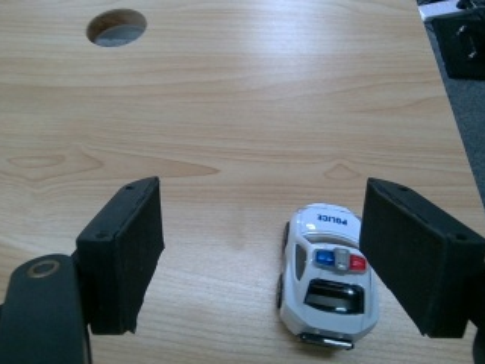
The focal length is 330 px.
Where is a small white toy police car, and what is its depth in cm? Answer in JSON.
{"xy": [326, 294], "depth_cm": 13.5}
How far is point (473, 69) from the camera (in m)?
1.09
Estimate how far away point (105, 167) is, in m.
0.20
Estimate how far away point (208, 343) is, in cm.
15.3
